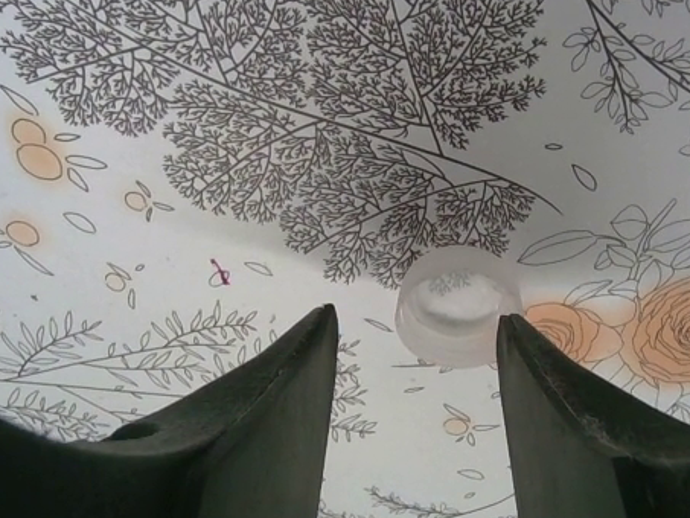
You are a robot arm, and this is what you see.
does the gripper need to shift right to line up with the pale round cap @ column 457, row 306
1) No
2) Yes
2)
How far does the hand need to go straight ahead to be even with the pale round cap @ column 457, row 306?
1.3 centimeters
